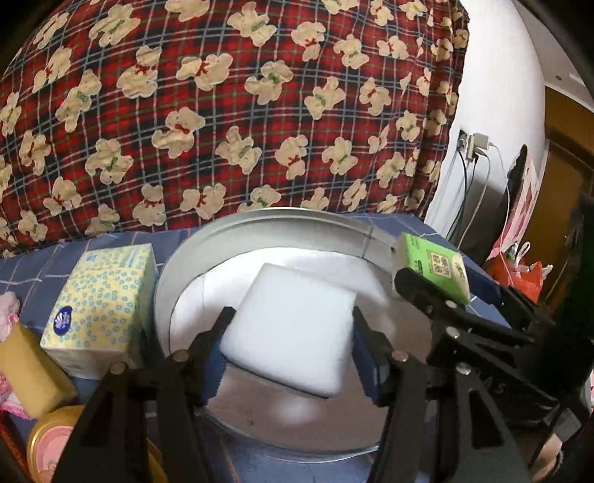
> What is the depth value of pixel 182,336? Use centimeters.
Approximately 16.8 cm
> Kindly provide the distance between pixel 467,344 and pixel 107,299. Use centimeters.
Approximately 22.6 cm
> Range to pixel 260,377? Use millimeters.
Approximately 86 mm
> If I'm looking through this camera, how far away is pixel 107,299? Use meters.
Approximately 0.131 m
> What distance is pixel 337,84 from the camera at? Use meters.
Approximately 0.303 m
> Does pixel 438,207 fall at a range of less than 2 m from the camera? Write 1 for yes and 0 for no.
1
